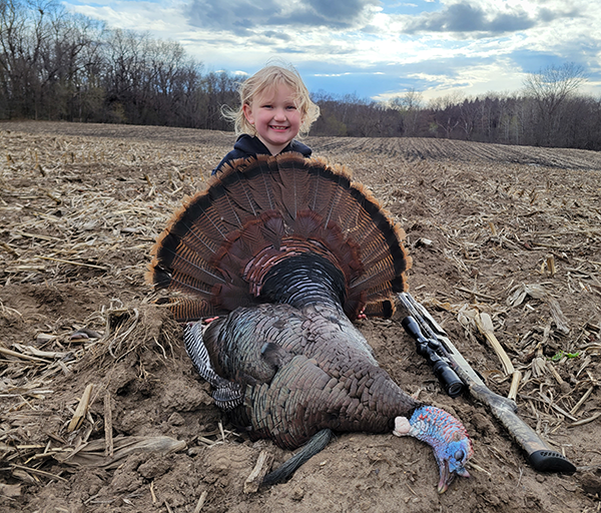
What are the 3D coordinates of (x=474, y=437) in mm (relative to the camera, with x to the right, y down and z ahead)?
(970, 1009, 2162)

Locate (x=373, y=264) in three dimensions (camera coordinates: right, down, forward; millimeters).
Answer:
(612, 63, 3264)

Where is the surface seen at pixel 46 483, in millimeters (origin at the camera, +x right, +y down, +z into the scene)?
(-1314, 1174, 2004)

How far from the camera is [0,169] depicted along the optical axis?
27.4 feet

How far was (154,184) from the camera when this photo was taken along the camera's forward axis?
321 inches

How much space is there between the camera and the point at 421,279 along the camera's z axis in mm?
4547

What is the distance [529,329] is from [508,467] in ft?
6.37

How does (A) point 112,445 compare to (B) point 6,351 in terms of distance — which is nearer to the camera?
(A) point 112,445

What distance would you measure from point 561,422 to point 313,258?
1.97 meters

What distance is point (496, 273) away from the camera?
4.82 meters

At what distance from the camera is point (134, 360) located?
105 inches

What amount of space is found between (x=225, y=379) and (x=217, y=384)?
7cm

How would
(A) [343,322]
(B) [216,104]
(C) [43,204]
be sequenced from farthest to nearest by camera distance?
(B) [216,104], (C) [43,204], (A) [343,322]

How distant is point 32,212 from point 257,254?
15.2 feet

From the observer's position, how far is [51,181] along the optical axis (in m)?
7.37

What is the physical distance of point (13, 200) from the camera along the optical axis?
6.13 m

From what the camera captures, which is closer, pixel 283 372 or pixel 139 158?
pixel 283 372

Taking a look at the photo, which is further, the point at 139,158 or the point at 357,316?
the point at 139,158

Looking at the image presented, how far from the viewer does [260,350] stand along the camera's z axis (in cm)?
220

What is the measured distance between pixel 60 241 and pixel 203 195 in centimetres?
305

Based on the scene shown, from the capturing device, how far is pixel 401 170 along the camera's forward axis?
14094 millimetres

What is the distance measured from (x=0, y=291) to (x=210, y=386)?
239 cm

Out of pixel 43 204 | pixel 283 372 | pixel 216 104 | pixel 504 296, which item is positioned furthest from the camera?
pixel 216 104
